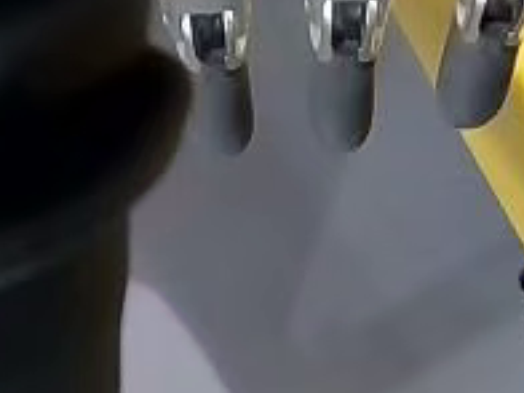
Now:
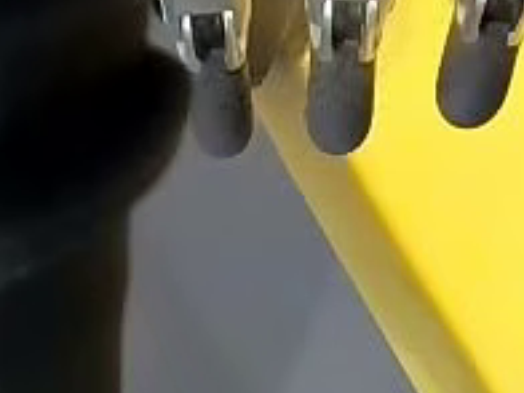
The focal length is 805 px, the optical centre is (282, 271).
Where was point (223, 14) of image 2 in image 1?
on the gripper
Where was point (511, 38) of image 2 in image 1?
on the gripper
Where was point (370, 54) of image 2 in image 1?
on the gripper
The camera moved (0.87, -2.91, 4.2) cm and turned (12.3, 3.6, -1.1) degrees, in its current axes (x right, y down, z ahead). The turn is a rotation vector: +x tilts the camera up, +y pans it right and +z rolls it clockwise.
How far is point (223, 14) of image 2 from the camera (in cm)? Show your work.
Same point in image 1: it moves with the camera, so can't triangulate
Depth ~ 16.2 cm
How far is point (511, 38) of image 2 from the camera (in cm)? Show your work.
Same point in image 1: it moves with the camera, so can't triangulate
Depth ~ 15.1 cm
